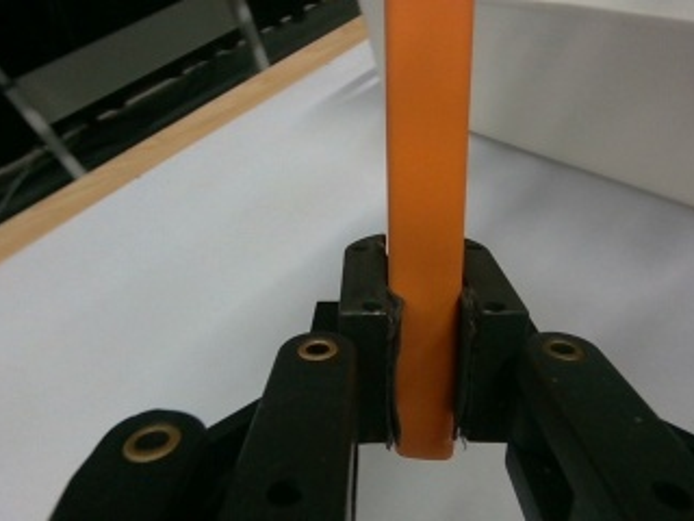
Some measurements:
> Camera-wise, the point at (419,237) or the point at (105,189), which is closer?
the point at (419,237)
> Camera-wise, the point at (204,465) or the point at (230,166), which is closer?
the point at (204,465)
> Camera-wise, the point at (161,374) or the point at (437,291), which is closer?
the point at (437,291)
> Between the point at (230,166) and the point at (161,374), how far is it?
~17.7 cm
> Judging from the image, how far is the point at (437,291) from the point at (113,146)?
~200.9 cm
